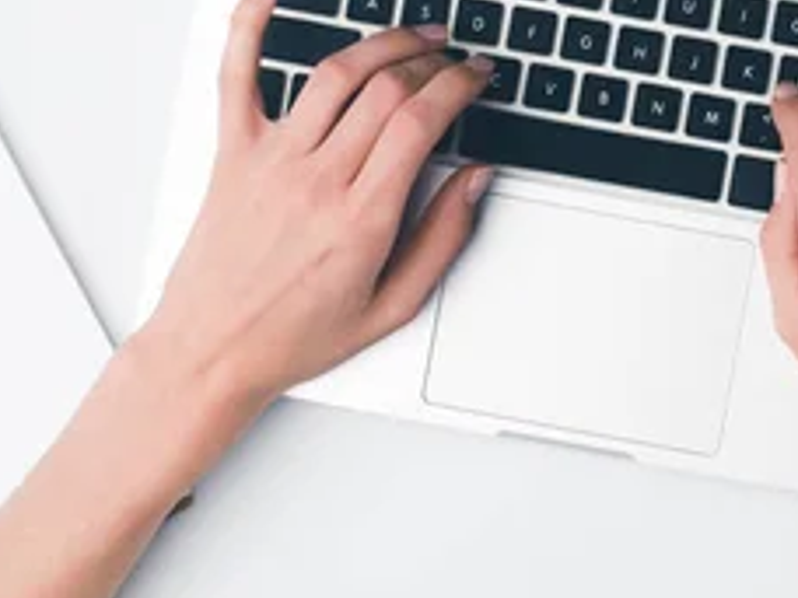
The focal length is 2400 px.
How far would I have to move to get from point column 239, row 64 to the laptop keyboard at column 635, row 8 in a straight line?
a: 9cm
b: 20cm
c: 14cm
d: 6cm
c
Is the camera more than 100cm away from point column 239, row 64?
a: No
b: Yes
a
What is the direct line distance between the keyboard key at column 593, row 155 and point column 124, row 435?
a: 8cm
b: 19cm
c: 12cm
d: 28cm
b
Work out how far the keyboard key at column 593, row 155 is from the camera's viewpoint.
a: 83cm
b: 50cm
a
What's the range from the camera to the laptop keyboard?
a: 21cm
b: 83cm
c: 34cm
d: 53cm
b
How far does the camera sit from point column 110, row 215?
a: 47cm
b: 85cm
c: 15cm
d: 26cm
b
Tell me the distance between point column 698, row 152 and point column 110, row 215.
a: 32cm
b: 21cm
b
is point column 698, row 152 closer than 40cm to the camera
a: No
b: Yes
a
